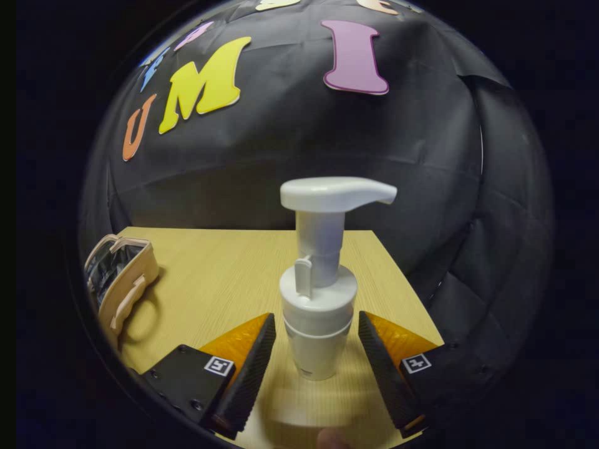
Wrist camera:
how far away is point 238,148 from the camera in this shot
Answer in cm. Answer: 53.2 centimeters
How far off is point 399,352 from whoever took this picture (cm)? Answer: 7.6 centimeters
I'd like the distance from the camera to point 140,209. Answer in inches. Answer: 24.9 inches
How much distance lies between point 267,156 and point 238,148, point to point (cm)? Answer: 9.1 centimeters
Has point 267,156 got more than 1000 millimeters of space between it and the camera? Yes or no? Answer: no
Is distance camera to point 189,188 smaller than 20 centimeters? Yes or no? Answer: no
